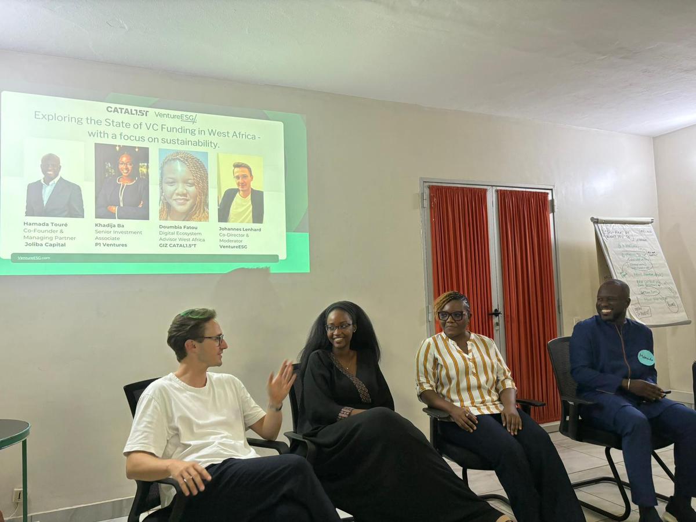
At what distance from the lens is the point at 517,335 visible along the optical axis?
4324 mm

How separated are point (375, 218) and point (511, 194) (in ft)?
4.34

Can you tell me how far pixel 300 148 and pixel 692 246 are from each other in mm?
3850

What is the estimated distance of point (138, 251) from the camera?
3.17m

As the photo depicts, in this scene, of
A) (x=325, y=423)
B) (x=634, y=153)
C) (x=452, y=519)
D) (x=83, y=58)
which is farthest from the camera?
(x=634, y=153)

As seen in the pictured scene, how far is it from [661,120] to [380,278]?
306 centimetres

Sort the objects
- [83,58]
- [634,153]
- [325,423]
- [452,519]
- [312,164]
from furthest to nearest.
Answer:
[634,153]
[312,164]
[83,58]
[325,423]
[452,519]

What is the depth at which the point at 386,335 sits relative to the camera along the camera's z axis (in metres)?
3.85

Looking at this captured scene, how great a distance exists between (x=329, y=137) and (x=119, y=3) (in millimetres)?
1613

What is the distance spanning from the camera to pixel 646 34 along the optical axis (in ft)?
10.0

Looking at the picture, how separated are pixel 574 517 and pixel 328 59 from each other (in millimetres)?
2819

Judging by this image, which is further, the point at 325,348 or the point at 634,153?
the point at 634,153

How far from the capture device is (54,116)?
3.03 metres

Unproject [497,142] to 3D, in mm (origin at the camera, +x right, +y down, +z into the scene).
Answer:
(1281, -1013, 4410)

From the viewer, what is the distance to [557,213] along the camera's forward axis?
15.2ft

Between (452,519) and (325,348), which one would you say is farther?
(325,348)

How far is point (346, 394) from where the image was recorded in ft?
8.84

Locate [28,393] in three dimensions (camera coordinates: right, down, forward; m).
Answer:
(-1.79, 0.74, 2.90)

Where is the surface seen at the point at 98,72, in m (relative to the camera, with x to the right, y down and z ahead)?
(-1.53, -1.16, 3.16)

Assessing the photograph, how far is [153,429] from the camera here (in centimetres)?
201

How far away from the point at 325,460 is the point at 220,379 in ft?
2.07

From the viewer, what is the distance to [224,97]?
3471 millimetres

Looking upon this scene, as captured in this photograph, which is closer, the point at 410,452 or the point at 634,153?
the point at 410,452
